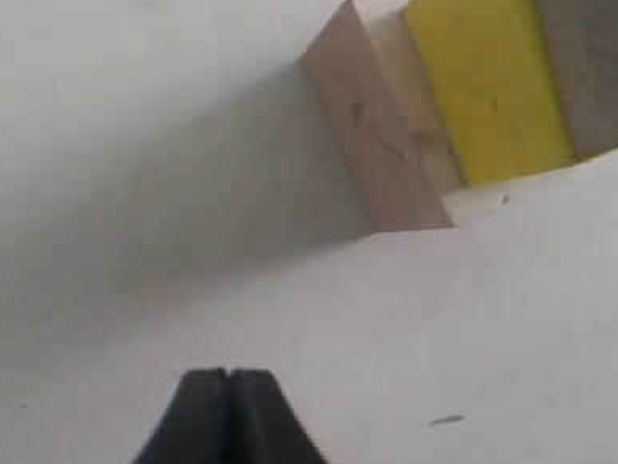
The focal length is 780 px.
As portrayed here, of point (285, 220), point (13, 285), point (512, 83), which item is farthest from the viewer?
point (285, 220)

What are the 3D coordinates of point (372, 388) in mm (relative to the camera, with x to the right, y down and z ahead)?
(25, 64, 324)

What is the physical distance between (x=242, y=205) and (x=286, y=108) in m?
0.044

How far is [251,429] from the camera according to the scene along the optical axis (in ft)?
0.316

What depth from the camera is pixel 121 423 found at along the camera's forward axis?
0.303 m

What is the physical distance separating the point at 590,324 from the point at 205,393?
272 mm

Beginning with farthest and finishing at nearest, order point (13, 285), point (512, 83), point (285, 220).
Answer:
point (285, 220), point (13, 285), point (512, 83)

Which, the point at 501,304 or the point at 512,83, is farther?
the point at 501,304

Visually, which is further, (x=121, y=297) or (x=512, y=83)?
(x=121, y=297)

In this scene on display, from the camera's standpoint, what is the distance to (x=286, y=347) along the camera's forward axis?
31.7cm

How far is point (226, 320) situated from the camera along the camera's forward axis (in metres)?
0.312

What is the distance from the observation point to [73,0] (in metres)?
0.303

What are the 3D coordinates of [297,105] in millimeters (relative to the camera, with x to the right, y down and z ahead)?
(-5, -52, 320)

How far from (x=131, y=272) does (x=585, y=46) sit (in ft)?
0.632

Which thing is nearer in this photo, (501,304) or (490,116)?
(490,116)

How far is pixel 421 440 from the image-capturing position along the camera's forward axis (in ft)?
1.075

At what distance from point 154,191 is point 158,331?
0.056m

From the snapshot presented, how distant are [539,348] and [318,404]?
0.095 meters

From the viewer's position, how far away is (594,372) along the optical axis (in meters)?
0.344

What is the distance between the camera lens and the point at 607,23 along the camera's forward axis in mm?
163

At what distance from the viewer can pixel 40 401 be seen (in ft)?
0.974

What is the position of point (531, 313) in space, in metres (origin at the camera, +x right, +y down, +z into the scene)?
(0.091, 0.034, 0.338)

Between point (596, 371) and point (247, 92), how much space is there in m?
0.186
